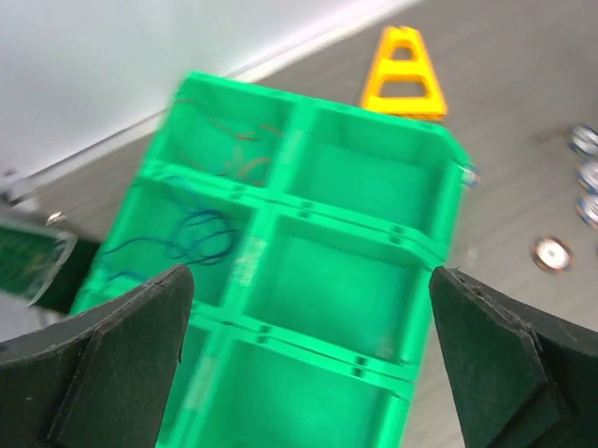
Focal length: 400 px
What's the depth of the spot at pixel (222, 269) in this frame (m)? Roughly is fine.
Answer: 0.46 metres
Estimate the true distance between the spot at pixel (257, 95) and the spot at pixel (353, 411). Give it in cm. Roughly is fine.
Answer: 34 centimetres
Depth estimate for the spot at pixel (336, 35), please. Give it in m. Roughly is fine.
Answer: 0.54 metres
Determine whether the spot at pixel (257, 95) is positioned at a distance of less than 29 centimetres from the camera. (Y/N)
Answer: N
